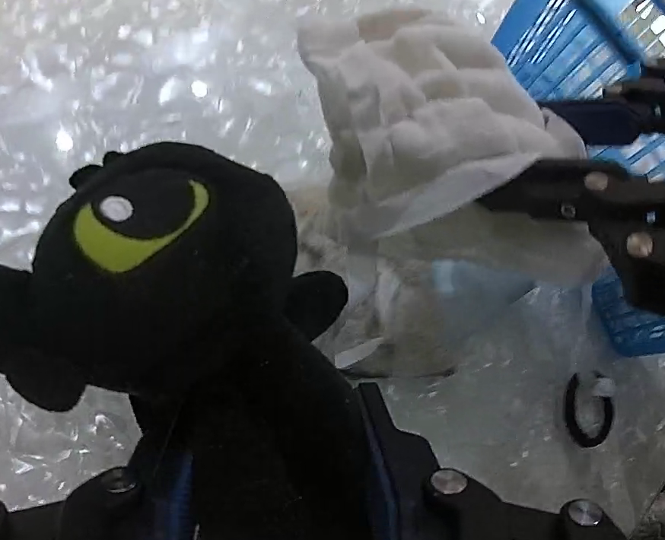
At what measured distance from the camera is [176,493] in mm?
74

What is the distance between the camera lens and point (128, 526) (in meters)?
0.06

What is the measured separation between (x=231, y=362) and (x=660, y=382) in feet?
1.10

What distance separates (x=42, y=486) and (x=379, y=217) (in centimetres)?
16.9

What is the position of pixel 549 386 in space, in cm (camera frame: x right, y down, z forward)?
(12.6, 6.6, 24.3)

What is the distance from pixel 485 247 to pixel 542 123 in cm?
4.9

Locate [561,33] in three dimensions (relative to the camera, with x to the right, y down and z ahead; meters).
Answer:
(0.120, -0.119, 0.195)

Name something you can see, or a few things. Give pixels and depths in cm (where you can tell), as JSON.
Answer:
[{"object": "basket", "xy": [579, 27], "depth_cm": 18.1}, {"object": "black hair tie", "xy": [590, 407]}, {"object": "cloth", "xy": [427, 103], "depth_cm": 13.5}, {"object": "black plush dragon", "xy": [153, 285], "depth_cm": 7.7}]

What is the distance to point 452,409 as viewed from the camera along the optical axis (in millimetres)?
218

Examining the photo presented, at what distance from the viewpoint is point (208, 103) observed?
0.23m

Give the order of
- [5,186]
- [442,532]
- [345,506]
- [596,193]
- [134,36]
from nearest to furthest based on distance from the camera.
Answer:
[442,532]
[345,506]
[596,193]
[5,186]
[134,36]

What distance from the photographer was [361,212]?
15.7 cm

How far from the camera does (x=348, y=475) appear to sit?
9.3 cm

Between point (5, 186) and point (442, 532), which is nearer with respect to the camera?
point (442, 532)

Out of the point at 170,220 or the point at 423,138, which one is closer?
the point at 170,220

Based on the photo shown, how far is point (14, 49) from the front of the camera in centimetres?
20.2

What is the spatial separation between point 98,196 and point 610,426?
294mm

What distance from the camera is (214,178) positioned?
0.09 m
